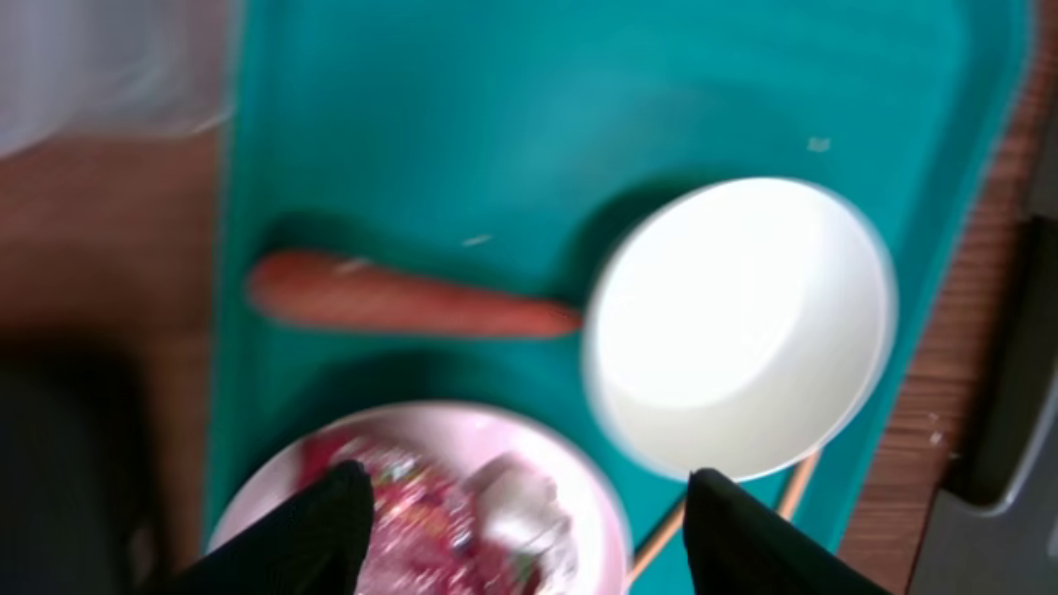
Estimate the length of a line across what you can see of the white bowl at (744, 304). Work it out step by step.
Actual span ≈ 12.2 cm
Edge pixels: (586, 324), (894, 333)
Span in the image = √((894 − 586)² + (333 − 324)²) = 308 px
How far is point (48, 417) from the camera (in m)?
0.18
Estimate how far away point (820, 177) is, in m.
0.23
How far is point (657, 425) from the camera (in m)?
0.23
